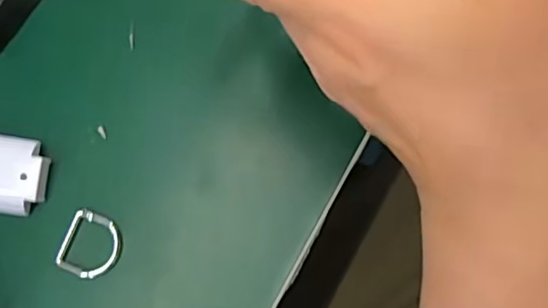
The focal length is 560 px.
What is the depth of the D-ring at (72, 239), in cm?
30.3
